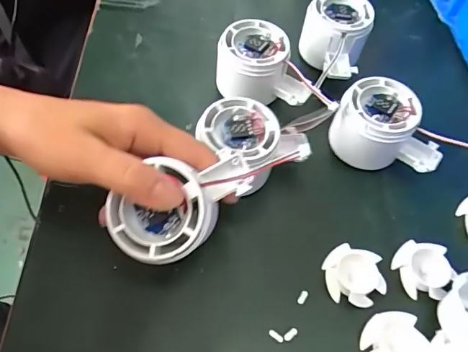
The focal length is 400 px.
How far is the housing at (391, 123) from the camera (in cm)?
32.2
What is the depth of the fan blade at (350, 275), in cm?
27.8
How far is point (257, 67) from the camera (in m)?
0.321
